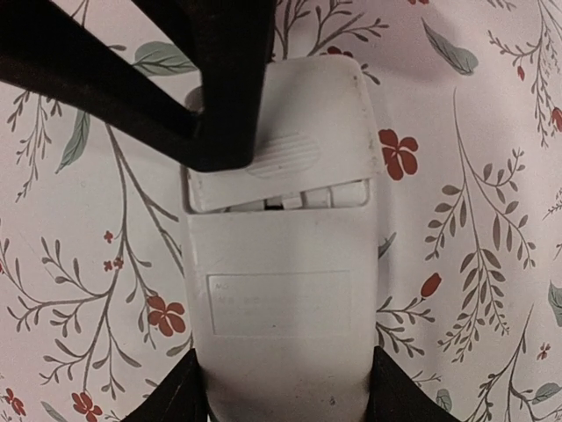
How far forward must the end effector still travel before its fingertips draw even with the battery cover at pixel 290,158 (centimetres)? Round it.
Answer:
Approx. 1 cm.
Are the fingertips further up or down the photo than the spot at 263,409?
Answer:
Up.
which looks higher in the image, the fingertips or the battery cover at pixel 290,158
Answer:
The battery cover at pixel 290,158.
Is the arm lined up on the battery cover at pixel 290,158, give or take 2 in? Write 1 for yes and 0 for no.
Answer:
0
